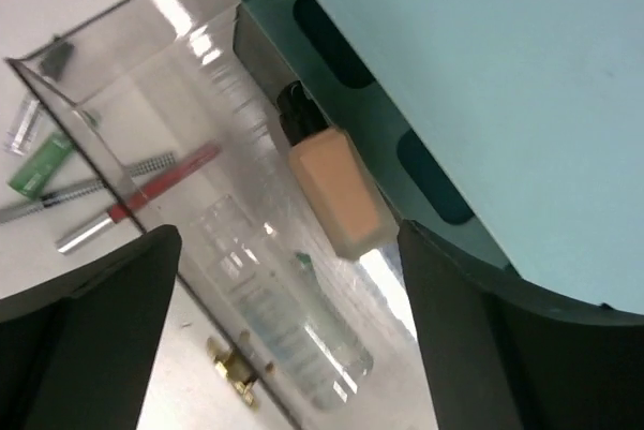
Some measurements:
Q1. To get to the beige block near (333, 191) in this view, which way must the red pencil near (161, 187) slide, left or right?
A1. Right

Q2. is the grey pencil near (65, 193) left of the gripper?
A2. Yes

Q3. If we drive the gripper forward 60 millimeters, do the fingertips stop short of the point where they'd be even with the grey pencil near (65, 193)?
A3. Yes

